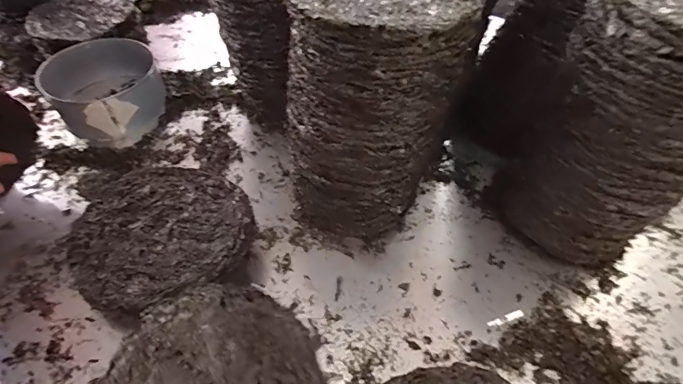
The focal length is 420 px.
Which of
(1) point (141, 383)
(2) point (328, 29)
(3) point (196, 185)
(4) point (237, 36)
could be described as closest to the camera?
(1) point (141, 383)

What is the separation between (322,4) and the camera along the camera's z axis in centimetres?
40.8

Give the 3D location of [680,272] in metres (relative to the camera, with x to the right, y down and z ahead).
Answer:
(0.483, 0.115, 0.592)

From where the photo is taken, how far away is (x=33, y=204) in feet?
2.07

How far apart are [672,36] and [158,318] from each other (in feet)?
1.62

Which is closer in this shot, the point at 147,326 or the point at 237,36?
the point at 147,326

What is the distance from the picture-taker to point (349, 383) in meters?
0.48

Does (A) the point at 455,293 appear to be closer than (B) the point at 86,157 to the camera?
Yes

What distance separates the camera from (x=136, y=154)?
70.4 centimetres

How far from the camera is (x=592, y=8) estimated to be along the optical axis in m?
0.44

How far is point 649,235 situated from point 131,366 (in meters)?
0.70

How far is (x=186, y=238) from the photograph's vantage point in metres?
0.49

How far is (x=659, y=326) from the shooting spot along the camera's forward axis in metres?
0.54

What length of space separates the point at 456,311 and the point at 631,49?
0.35 m

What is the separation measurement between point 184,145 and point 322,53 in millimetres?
403

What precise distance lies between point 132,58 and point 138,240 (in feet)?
1.63

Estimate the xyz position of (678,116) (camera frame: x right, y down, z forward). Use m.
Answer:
(0.320, -0.072, 0.395)

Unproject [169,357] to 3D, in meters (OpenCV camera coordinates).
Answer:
(-0.129, 0.125, 0.313)

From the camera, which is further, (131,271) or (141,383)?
(131,271)

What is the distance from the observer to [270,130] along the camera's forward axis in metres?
0.77

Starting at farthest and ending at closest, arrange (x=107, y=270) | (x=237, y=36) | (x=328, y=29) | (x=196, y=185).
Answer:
(x=237, y=36) → (x=196, y=185) → (x=107, y=270) → (x=328, y=29)

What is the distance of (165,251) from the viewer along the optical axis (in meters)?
0.48

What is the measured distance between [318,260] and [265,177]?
0.590 ft
